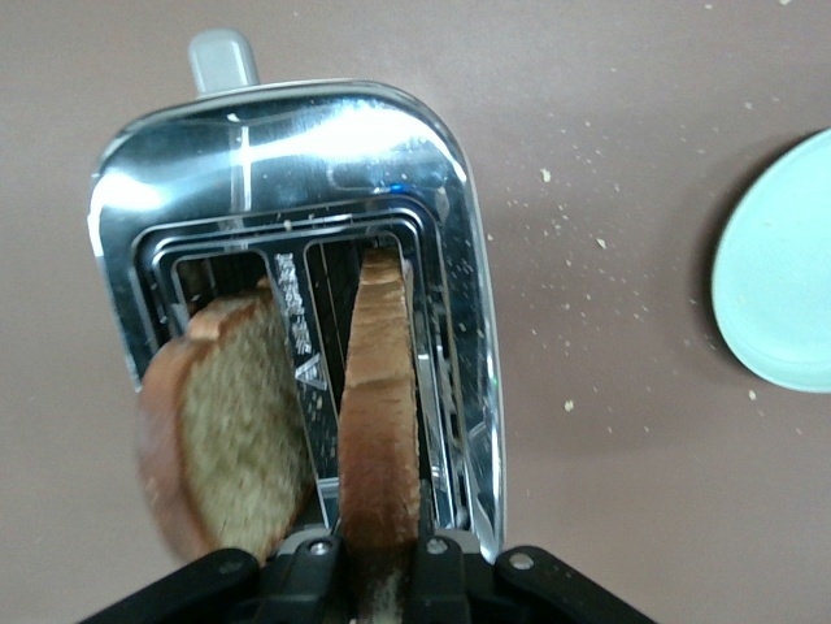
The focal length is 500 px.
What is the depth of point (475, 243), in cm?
19.1
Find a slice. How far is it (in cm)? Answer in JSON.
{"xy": [223, 458], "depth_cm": 17.5}
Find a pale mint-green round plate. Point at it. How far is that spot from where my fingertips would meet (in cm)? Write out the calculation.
Where the fingertips would meet: pixel (388, 507), depth ≈ 16.4 cm
Pale mint-green round plate: pixel (771, 269), depth ≈ 37.3 cm
Ahead = object depth - fingertip depth = 37.3 - 16.4 = 20.9 cm
Right of the fingertips ≈ 27.4 cm
Down from the fingertips ≈ -9.8 cm
Total distance = √(ahead² + right² + down²) = √(20.9² + 27.4² + (-9.8)²) = 35.8 cm
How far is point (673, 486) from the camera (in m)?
0.441
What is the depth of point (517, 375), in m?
0.406
